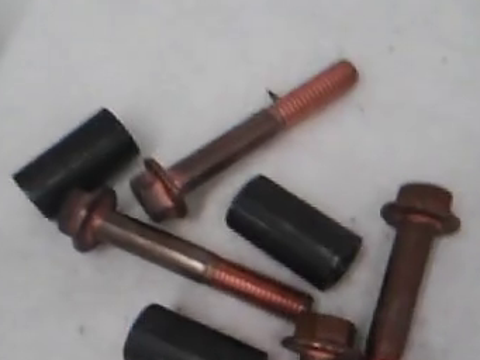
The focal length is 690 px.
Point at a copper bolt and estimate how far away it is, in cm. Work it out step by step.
Pixel: (161, 187)
Edges: (139, 201), (327, 105)
Span in pixels = √((327 - 139)² + (201 - 105)²) = 211 px
Real span ≈ 6.2 cm
Distance from the camera = focal length · real span / span in pixels = 690 · 6.2 / 211 = 20.3 cm
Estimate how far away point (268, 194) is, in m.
0.181
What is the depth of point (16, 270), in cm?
19.9
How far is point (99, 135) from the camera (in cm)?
19.3
